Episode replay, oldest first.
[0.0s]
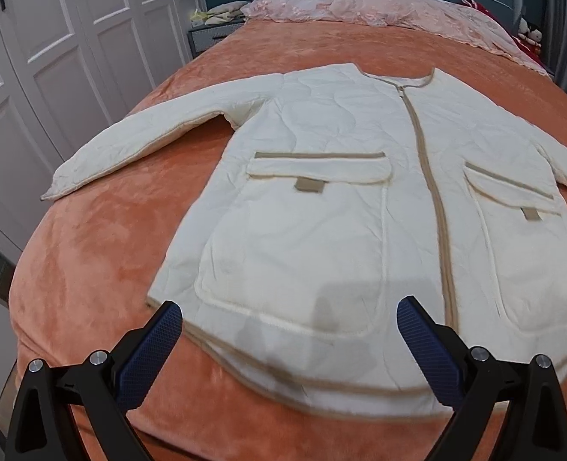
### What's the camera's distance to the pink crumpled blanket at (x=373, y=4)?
34.8 inches

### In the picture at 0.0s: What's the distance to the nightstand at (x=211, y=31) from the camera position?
53.4 inches

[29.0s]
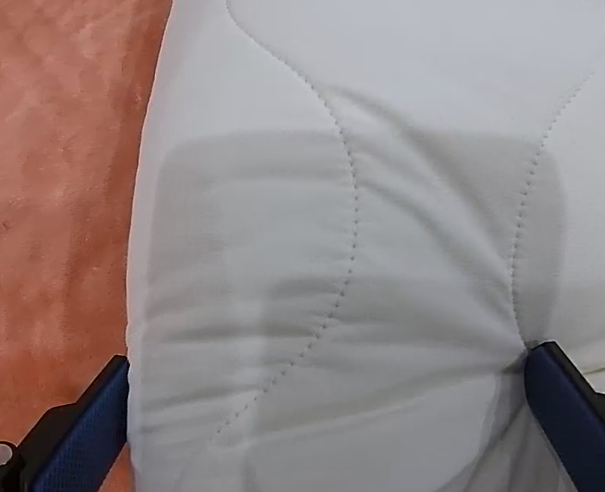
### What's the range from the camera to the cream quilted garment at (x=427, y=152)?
3.7 inches

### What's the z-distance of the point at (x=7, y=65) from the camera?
7.2 inches

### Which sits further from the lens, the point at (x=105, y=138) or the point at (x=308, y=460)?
The point at (x=105, y=138)

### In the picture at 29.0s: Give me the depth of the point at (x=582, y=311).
3.8 inches

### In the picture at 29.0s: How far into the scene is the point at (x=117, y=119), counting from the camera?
6.9 inches

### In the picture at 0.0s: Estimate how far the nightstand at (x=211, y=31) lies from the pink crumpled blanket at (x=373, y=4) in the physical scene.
42.3 inches

